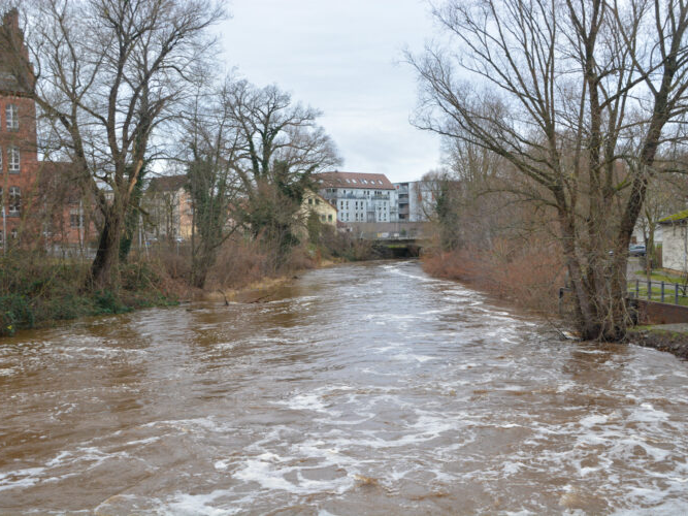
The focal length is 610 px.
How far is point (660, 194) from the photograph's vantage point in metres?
15.0

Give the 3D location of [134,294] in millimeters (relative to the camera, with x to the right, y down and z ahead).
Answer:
(-8512, 1490, 24953)

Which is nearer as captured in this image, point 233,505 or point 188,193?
point 233,505

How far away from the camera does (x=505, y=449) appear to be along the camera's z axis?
26.5 feet

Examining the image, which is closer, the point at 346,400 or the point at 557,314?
the point at 346,400

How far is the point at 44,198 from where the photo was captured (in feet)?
68.2

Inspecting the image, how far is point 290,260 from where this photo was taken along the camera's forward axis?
4428cm

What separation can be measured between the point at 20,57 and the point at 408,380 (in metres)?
17.3

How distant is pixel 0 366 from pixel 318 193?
34.6m

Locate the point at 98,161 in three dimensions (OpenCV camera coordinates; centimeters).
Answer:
(-898, -353, 2248)

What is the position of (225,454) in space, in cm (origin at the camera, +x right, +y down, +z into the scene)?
(-155, 258, 802)

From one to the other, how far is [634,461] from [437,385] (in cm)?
443

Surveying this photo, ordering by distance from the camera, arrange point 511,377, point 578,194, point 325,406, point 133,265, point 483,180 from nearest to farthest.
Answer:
point 325,406 → point 511,377 → point 578,194 → point 133,265 → point 483,180

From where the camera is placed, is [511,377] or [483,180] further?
[483,180]

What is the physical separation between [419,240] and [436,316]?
45.9m

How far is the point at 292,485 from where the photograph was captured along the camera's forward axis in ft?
23.1

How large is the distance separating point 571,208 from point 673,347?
13.0 ft

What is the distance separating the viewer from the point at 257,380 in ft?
40.2

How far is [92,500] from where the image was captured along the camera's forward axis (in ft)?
21.7

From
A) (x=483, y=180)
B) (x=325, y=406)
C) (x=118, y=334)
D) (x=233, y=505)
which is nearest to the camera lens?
(x=233, y=505)

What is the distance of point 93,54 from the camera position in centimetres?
2244

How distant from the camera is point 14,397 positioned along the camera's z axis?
36.3 ft

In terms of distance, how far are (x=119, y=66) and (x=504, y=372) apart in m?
18.4
